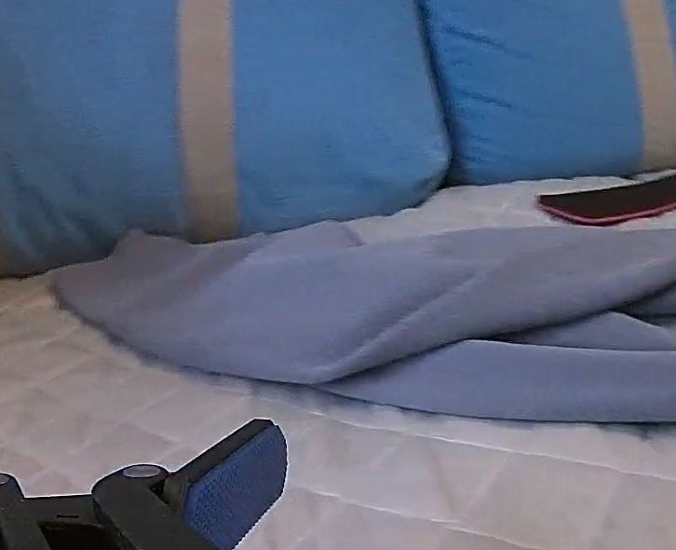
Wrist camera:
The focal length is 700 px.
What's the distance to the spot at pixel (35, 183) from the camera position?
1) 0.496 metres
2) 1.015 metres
1
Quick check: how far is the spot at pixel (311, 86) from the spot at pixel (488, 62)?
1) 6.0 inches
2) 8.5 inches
1
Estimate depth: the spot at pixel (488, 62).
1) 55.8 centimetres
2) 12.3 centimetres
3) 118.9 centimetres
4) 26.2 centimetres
1
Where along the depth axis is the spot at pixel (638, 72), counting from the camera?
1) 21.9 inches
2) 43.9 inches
1
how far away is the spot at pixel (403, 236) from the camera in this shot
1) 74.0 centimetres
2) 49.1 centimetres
2
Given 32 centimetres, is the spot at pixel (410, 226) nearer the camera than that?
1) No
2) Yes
1
